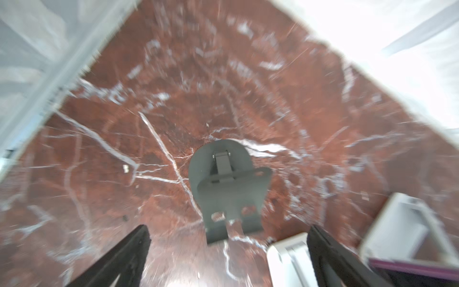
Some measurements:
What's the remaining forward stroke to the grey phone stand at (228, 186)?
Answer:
I'd say 32 millimetres.
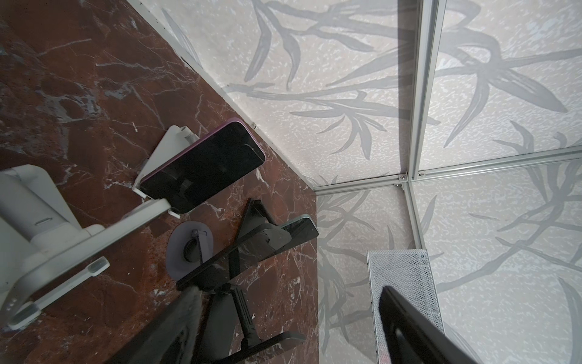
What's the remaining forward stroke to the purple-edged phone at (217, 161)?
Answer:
I'd say 174 millimetres.
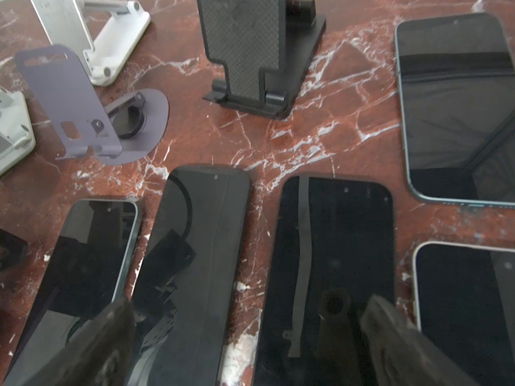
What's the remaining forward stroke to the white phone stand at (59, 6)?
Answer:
I'd say 234 millimetres.
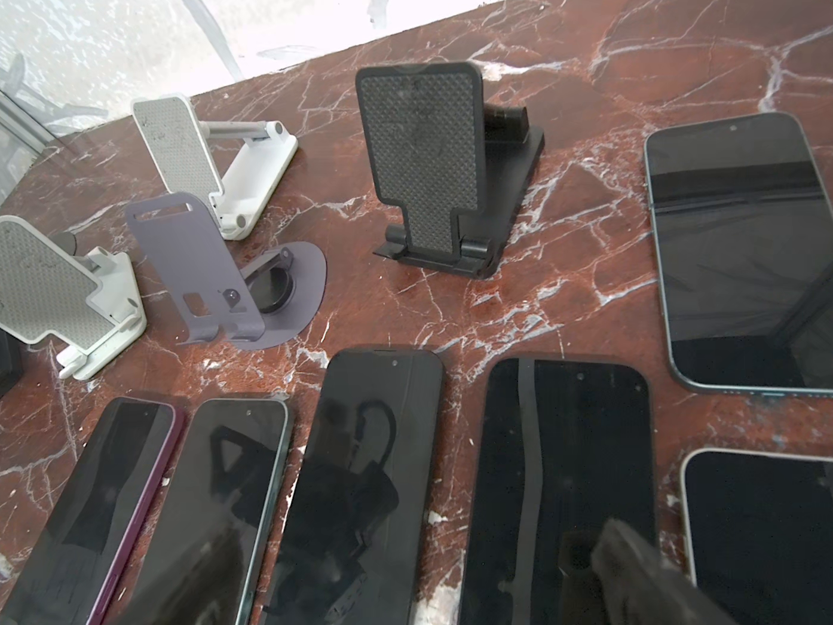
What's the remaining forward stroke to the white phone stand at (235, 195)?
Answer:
I'd say 294 millimetres.
